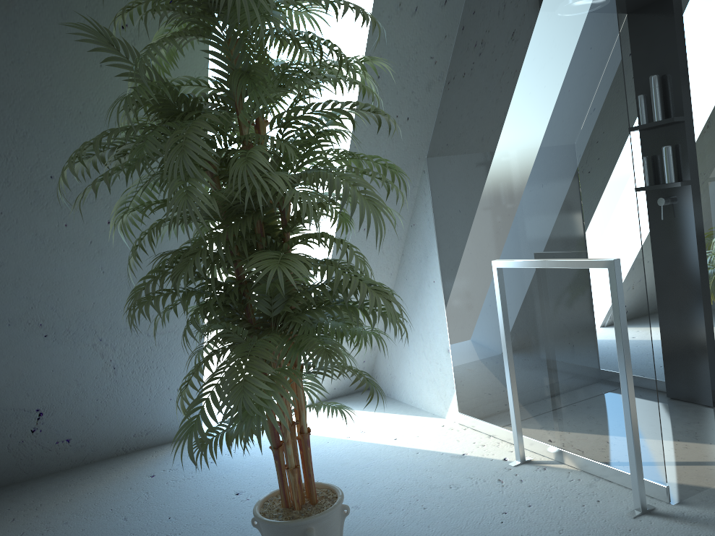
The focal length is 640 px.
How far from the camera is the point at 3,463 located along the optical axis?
318cm

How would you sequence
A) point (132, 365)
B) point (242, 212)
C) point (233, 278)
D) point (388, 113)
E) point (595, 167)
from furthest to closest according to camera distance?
point (132, 365) > point (388, 113) > point (595, 167) > point (233, 278) > point (242, 212)

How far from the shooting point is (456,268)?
10.2ft

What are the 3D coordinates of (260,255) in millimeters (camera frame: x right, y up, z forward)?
(-240, 31, 1586)

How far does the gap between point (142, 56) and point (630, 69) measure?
101 inches

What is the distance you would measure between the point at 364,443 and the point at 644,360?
4.85 feet

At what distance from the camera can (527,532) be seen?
2.13 metres

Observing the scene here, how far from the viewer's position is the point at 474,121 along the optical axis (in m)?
2.81

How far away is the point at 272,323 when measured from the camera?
184 cm

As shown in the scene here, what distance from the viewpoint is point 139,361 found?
125 inches

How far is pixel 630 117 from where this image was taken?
10.8 ft

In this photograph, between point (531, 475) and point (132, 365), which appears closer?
point (531, 475)

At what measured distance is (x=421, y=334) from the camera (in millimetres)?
3489

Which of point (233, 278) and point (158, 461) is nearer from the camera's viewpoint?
point (233, 278)

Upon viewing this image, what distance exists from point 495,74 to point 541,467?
1.62 metres

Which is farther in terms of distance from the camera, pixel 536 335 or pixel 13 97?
pixel 536 335

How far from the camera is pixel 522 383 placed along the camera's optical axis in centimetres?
280

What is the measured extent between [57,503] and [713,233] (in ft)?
10.7

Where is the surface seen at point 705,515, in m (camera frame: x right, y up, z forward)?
(1.13, -0.80, 2.09)

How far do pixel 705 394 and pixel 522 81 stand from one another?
1766mm

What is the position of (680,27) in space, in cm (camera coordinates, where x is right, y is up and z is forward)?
(148, 110, 294)

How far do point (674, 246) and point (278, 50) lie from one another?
7.05ft

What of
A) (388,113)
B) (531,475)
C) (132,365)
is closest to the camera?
(531,475)
